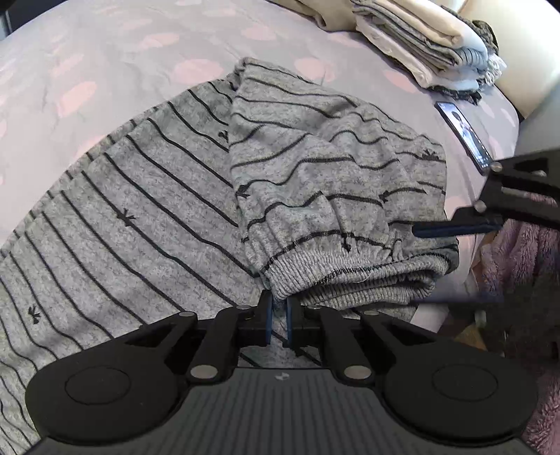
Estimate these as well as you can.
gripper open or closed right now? Closed, or nearly so
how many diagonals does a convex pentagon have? A convex pentagon has five diagonals.
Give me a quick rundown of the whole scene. A grey knit garment with dark stripes is spread out on a pale, spotted sheet, with part of it folded over. A black gripper is at the bottom of the view, with its tips at the fabric. A stack of folded cloth and a phone are near the top right, and another dark, blurry gripper-like shape comes in from the right.
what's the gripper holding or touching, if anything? Its tips are at the edge of a grey fabric piece with dark stripes.
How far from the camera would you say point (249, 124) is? I'd say 19cm.
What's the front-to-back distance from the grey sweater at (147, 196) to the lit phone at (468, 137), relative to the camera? My estimate is 14cm.
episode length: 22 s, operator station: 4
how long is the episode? 22 s
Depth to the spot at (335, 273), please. Close to 13cm.
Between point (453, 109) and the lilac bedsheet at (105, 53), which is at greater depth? Point (453, 109), I'd say.
